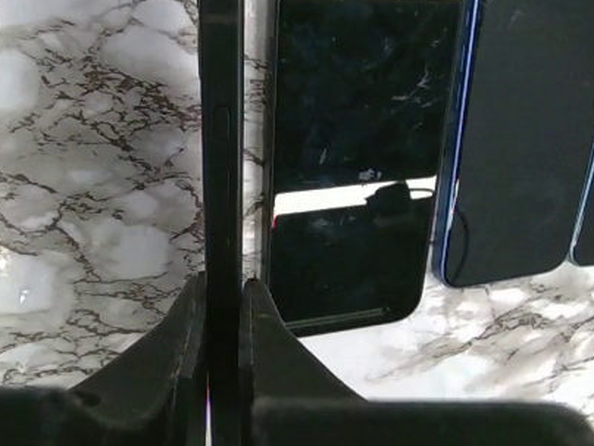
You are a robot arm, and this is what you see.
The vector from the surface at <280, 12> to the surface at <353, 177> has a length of 2.6 inches.
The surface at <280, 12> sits 7.3 inches from the camera.
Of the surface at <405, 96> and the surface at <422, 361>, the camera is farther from the surface at <422, 361>.
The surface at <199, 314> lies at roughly 4.5 inches from the camera.
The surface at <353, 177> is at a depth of 8.6 inches.
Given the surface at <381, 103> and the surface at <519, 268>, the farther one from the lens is the surface at <519, 268>.
